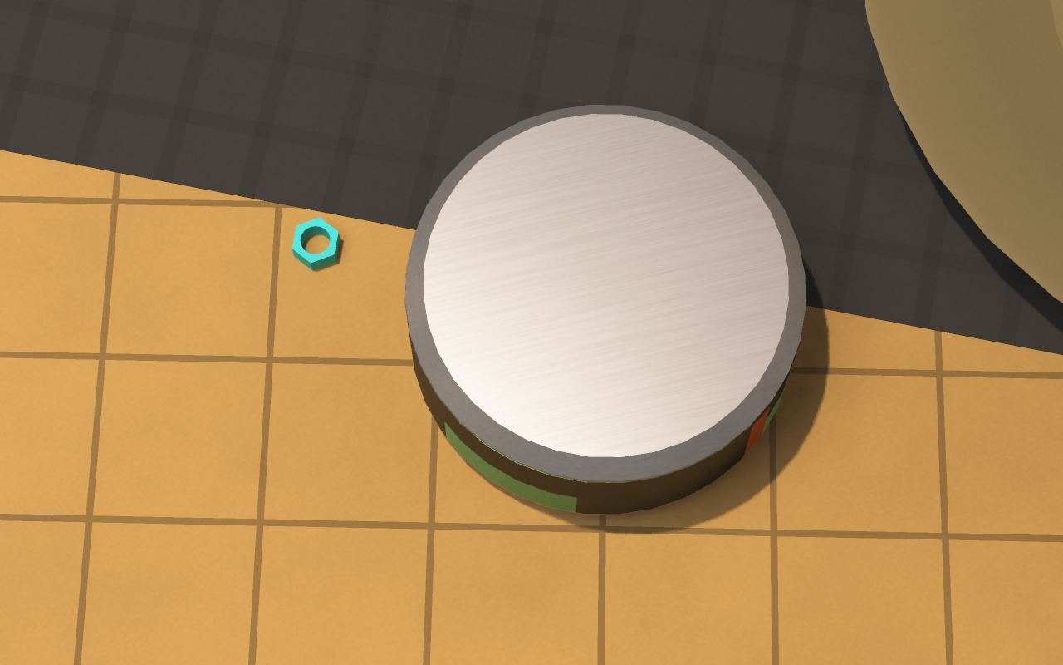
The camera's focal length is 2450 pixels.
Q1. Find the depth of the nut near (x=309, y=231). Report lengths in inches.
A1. 21.8 in

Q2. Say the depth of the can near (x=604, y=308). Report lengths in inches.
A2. 20.2 in

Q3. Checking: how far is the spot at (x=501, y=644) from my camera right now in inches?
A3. 20.7 in

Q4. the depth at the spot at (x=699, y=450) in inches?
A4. 19.9 in

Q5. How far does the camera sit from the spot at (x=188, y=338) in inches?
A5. 21.6 in

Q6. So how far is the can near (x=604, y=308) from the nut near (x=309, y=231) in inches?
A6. 3.1 in

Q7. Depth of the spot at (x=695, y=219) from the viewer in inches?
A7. 20.5 in

